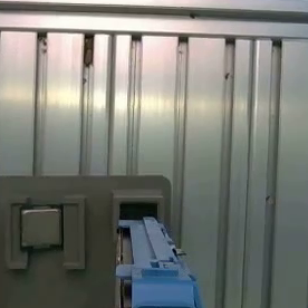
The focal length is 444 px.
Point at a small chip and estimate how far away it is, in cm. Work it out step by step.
Location: (39, 227)
Endpoints: (42, 206), (42, 248)
Size in the image = 248 - 206 = 42 px
True size ≈ 3.4 cm
Depth = focal length · true size / size in the image = 444 · 3.4 / 42 = 35.9 cm
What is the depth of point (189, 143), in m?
0.38
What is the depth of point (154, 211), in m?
0.34
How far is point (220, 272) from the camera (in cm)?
38.1
